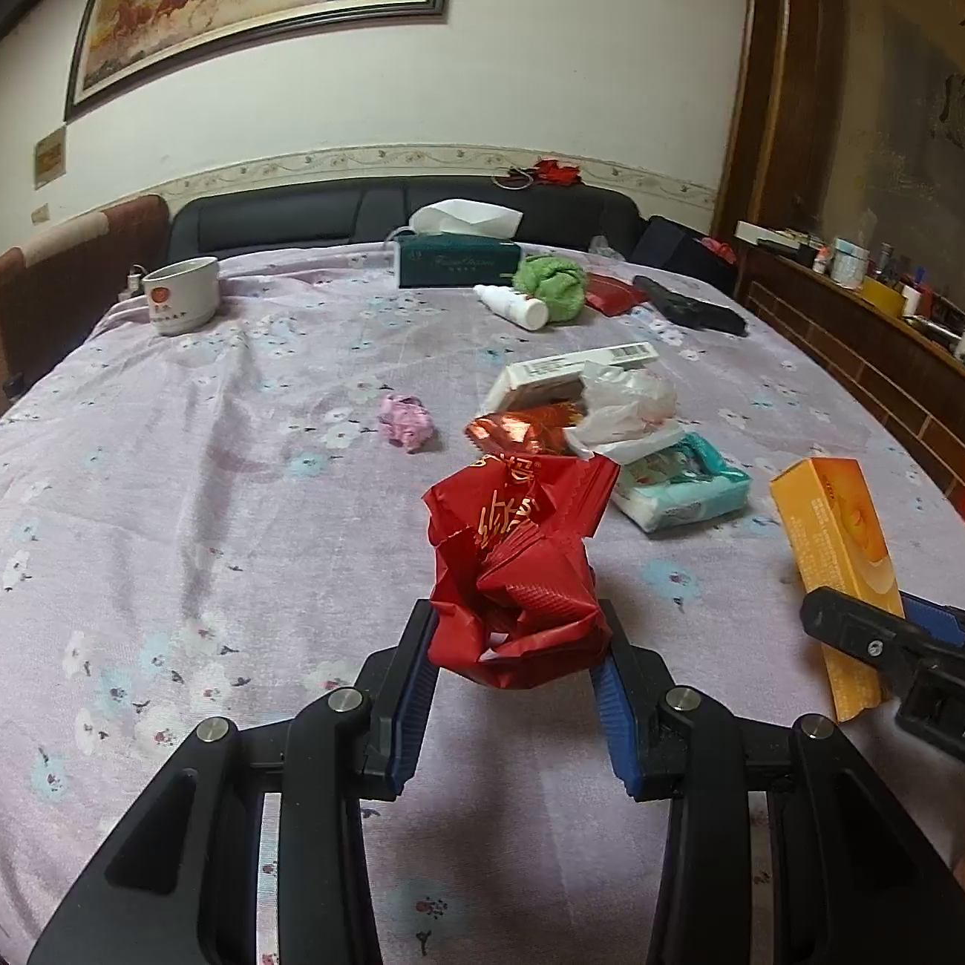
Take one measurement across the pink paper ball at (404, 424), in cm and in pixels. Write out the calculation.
Physical size ≈ 2.7 cm
Edges: (393, 444), (419, 399)
Size in pixels = √((419 - 393)² + (444 - 399)²) = 52 px
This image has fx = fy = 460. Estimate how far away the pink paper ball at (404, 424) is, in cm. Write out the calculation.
Distance from the camera = focal length × physical size / size in pixels = 460 × 2.7 / 52 = 23.9 cm
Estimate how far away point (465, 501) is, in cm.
12.7
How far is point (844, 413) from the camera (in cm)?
36.8
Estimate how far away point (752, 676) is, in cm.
15.4
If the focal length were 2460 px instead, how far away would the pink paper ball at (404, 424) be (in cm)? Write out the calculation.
Distance from the camera = focal length × physical size / size in pixels = 2460 × 2.7 / 52 = 127.7 cm
